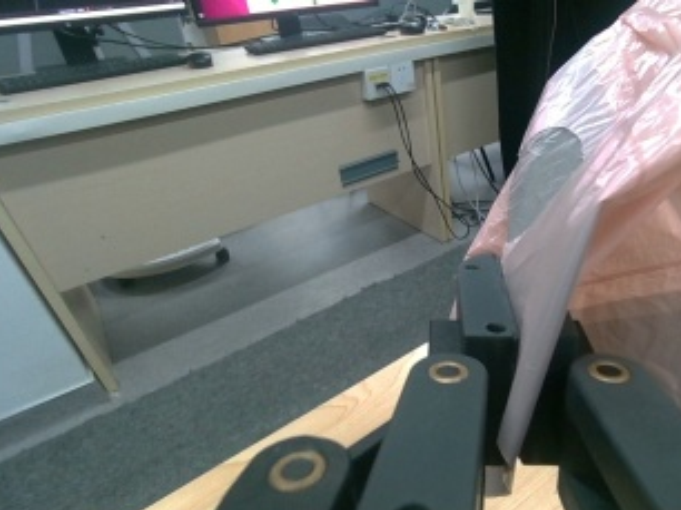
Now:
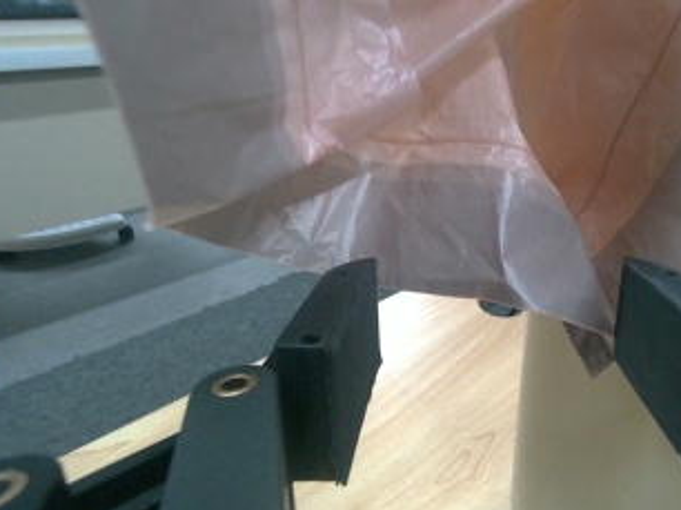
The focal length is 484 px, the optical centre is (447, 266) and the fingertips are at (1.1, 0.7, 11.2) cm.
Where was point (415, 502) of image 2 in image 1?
out of view
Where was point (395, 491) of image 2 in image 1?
[515, 500]
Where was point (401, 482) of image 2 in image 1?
[521, 492]
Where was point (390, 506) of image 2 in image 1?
out of view
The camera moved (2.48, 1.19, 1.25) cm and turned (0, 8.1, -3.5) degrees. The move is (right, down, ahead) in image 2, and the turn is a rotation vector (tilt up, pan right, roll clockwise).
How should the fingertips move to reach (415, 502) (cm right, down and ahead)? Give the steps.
Same point in image 1: out of view, so can't triangulate
Depth by eye ≈ 31.2 cm
Right of the camera = (x − centre x) × depth / focal length = (415 − 447) × 31.2 / 484 = -2.1 cm
Down from the camera = (y − centre y) × depth / focal length = (502 − 266) × 31.2 / 484 = 15.2 cm
From the fingertips = (right, down, depth) − fingertips = (-2.1, 15.2, 31.2) − (1.1, 0.7, 11.2) = (-3.2, 14.5, 20.0) cm
Is that point where the fingertips would close? no
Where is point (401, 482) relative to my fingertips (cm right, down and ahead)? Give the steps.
Same point in image 1: (521, 492)
Lens distortion: small
With the camera's turn undone = (521, 492) rotated by (0, -8.1, 3.5) degrees = (438, 492)
Parallax in x = 438 − 401 = 37 px
Pixels from centre = 438 − 447 = -9 px
Depth = (focal length × move right − pixels from centre × move ahead) / parallax = (484 × 2.48 − (-9) × 1.25) / 37 = (1200.32 − (-11.25)) / 37 = 1211.57 / 37 = 32.7 cm
Right of the camera = (x − centre x) × depth / focal length = (401 − 447) × 32.7 / 484 = -3.1 cm
Down from the camera = (y − centre y) × depth / focal length = (482 − 266) × 32.7 / 484 = 14.6 cm
From the fingertips = (right, down, depth) − fingertips = (-3.1, 14.6, 32.7) − (1.1, 0.7, 11.2) = (-4.2, 13.9, 21.5) cm
Is that point where the fingertips would close? no
